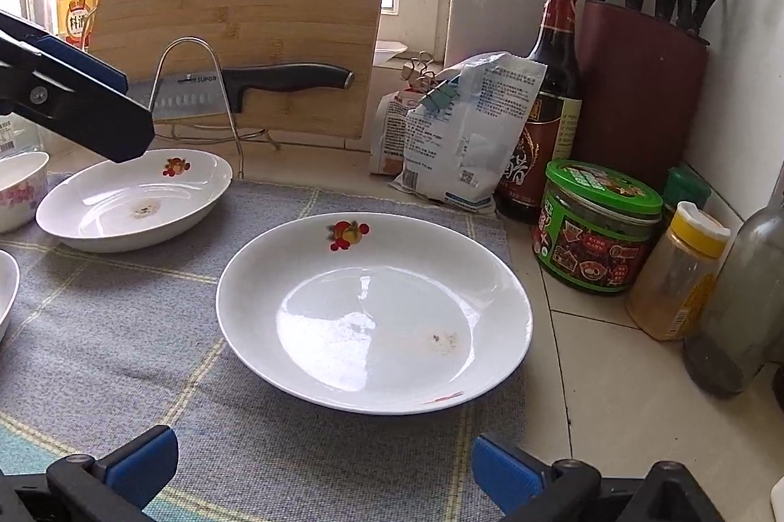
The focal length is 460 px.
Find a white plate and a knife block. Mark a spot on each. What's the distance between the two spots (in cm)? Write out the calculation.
White plate: pixel (388, 314), depth ≈ 28.3 cm
Knife block: pixel (643, 70), depth ≈ 27.5 cm
Offset in the image plane ≈ 31.3 cm
Depth offset = 28.3 - 27.5 = 0.8 cm
Distance = √(offset in the image plane² + depth offset²) = √(31.3² + 0.8²) = 31.3 cm
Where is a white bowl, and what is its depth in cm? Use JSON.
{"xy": [2, 198], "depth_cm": 32.8}
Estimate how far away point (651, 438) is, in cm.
21.4
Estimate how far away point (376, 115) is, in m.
0.45
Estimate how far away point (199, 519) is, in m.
0.18
